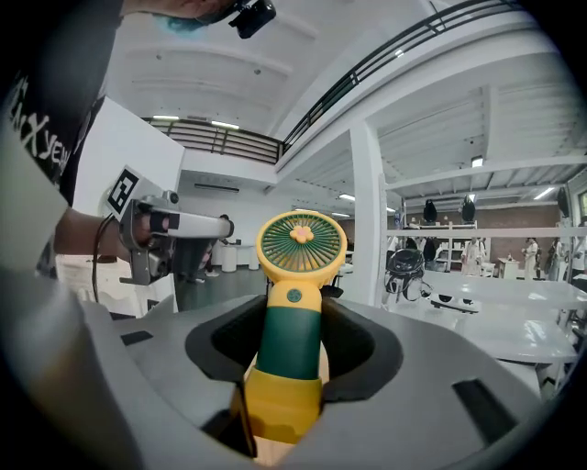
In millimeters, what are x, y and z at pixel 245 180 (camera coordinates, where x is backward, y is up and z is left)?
(-3163, 1242, 1196)

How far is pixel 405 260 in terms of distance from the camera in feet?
3.355

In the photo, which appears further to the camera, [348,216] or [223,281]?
[348,216]

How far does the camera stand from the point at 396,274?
102.4 centimetres

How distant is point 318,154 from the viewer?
2011 mm

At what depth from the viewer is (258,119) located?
16.052ft

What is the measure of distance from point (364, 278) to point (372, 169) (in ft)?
3.423

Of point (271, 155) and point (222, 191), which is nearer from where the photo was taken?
point (271, 155)

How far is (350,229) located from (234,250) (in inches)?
207.35

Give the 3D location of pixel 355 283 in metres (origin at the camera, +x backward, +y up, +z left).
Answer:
(-1.284, -0.515, -0.605)

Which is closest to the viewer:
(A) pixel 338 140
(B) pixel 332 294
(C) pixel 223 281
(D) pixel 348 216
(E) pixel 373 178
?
(E) pixel 373 178

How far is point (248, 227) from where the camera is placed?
4.339 meters

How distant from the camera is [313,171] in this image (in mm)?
3104

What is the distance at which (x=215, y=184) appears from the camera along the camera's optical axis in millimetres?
3708

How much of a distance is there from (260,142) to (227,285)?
3.574 meters

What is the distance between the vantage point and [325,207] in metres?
5.954

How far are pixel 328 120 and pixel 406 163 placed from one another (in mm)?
1858
